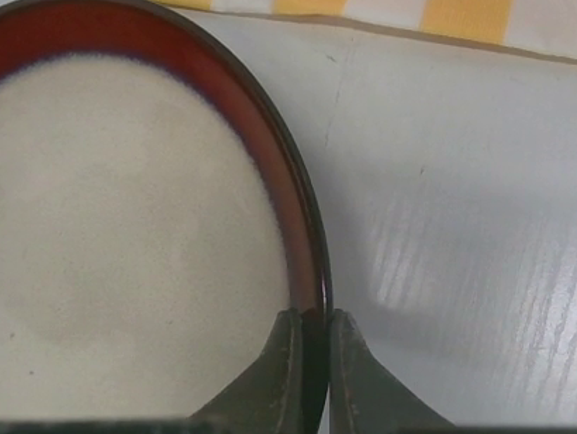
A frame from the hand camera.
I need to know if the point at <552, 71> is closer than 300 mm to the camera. Yes
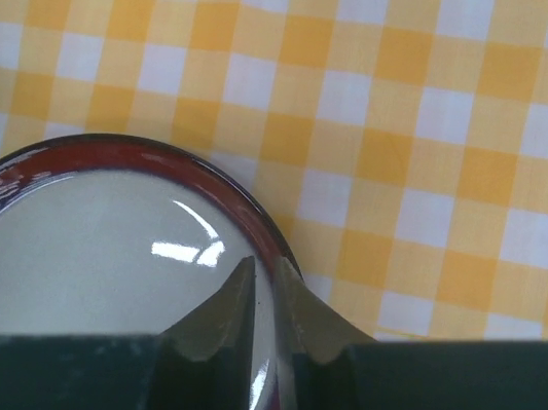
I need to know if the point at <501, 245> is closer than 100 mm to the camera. No
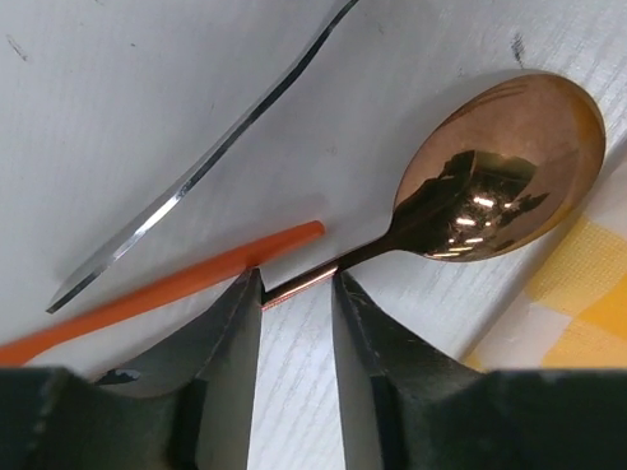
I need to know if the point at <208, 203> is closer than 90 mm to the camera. No
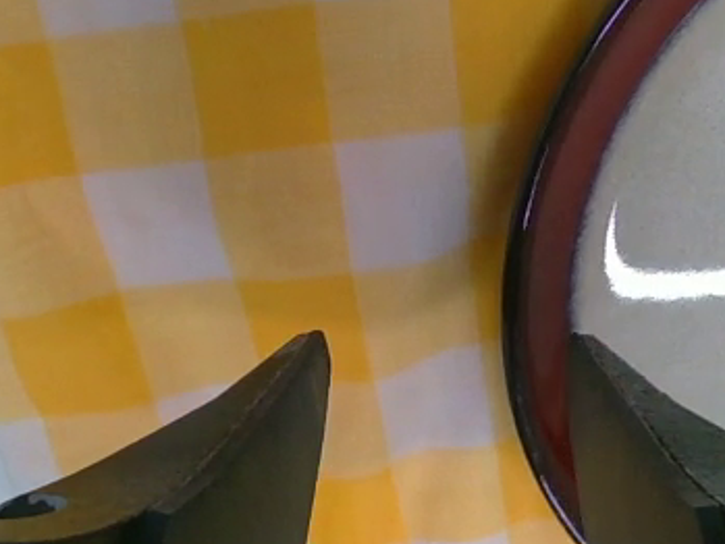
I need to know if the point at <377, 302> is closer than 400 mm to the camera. Yes
